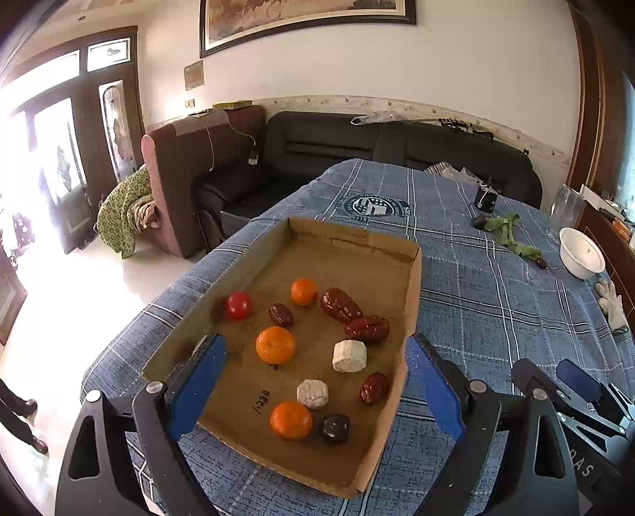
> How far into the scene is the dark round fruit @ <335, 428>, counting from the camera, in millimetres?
153
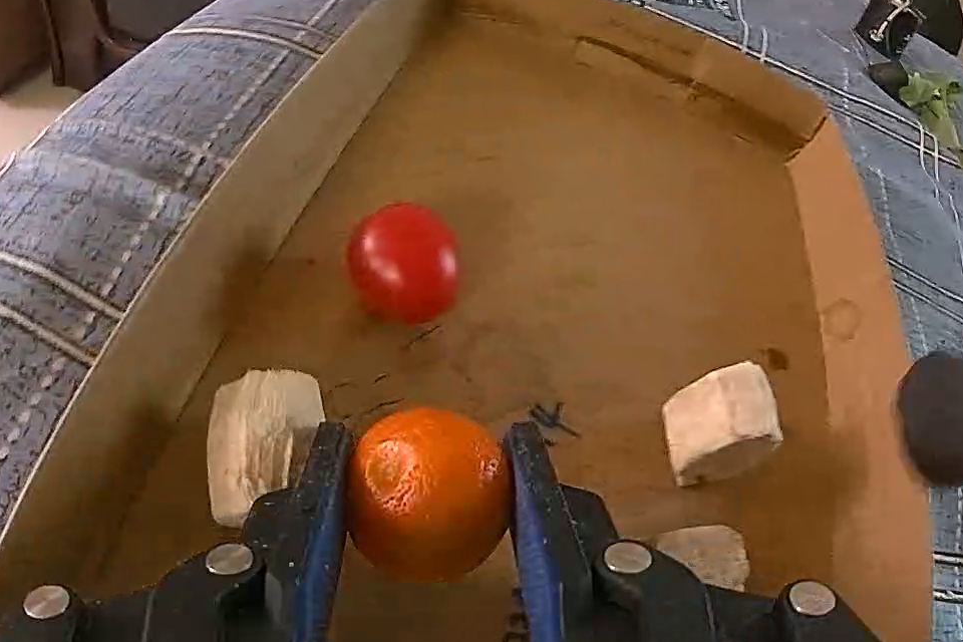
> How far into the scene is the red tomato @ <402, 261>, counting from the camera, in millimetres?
151
